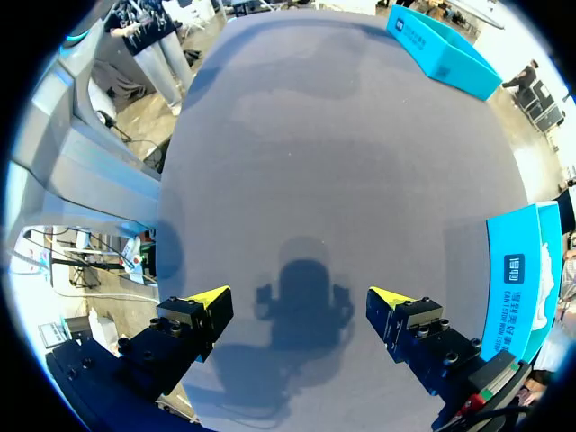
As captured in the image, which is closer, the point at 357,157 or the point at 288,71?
the point at 357,157

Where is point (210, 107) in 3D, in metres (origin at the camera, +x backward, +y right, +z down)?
(-0.314, -0.191, -0.240)

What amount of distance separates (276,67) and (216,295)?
0.464m

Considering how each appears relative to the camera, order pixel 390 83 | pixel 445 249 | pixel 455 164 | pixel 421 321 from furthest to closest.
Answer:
pixel 390 83
pixel 455 164
pixel 445 249
pixel 421 321

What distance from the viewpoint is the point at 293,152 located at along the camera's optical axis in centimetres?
28.4

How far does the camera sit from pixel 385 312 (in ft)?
0.269

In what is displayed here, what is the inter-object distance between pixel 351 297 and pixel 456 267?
202 mm

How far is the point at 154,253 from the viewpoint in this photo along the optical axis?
70.3cm

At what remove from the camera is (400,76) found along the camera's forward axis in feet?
1.041

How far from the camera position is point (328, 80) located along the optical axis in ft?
1.028

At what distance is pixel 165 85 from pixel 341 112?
159.6cm

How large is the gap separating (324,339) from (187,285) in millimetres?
227

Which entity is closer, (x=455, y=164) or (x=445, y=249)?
(x=445, y=249)

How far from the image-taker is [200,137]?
30.0 cm

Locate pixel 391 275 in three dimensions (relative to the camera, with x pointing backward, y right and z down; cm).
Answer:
(-24.5, 13.3, 7.9)

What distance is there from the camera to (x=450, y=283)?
9.26 inches

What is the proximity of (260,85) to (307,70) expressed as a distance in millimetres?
111

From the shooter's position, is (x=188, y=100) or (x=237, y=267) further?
(x=188, y=100)

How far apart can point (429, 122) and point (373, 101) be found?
0.130 meters

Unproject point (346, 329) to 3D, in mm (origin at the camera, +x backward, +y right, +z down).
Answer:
(-234, 67, 156)

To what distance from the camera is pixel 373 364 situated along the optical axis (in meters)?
0.220

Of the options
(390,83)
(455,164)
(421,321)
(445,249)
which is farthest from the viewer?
(390,83)

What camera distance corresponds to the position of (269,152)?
28.6 centimetres
